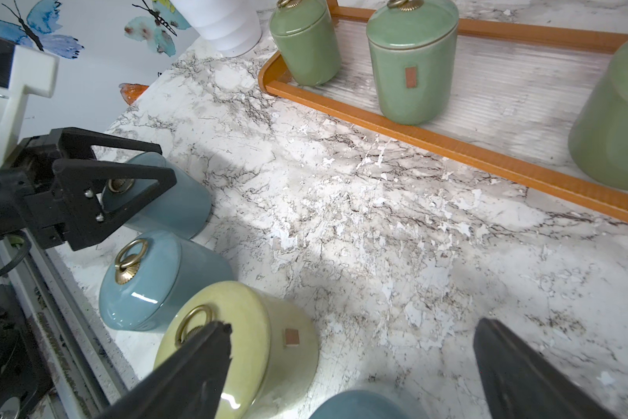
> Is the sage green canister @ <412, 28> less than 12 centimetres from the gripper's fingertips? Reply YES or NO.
NO.
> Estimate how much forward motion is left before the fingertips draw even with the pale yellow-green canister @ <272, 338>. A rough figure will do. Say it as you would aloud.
Four centimetres.
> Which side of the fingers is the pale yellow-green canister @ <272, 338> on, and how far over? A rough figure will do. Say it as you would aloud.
Four centimetres to the left.
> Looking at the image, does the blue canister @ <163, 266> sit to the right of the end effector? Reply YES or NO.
NO.
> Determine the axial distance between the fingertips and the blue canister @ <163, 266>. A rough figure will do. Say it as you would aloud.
Nine centimetres.
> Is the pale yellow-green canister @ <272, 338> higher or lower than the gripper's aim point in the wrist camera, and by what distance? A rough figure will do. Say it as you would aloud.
Six centimetres down.
